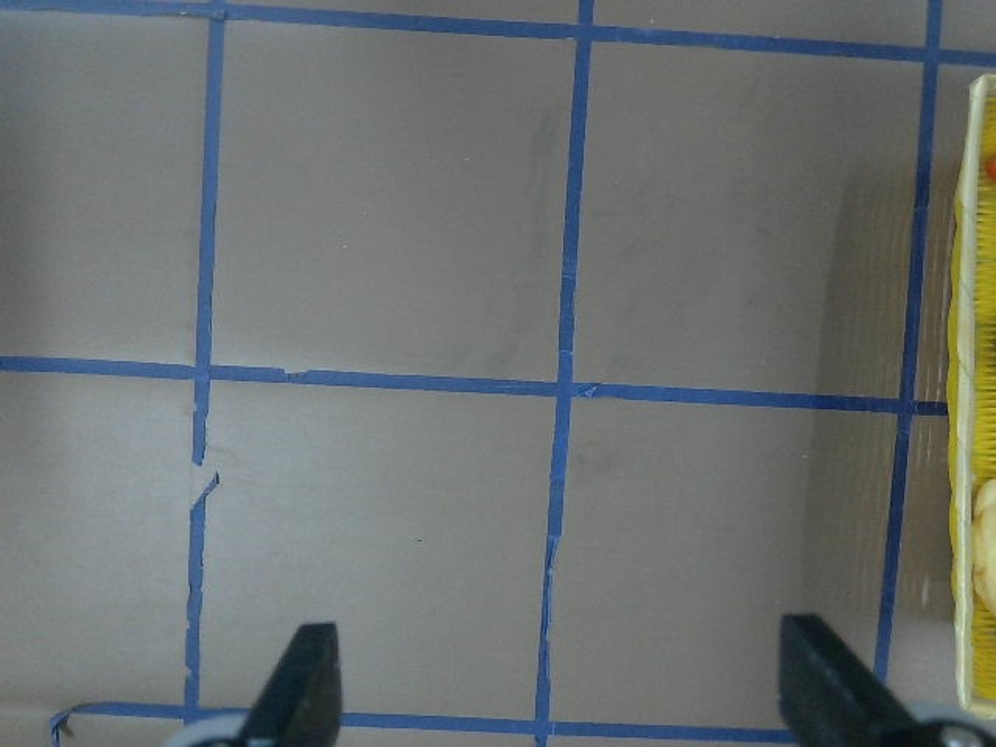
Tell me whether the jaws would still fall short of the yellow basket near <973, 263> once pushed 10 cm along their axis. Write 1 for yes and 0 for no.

1

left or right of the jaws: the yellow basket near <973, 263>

Right

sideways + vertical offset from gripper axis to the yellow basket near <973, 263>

Right: 26.4 cm / up: 9.5 cm

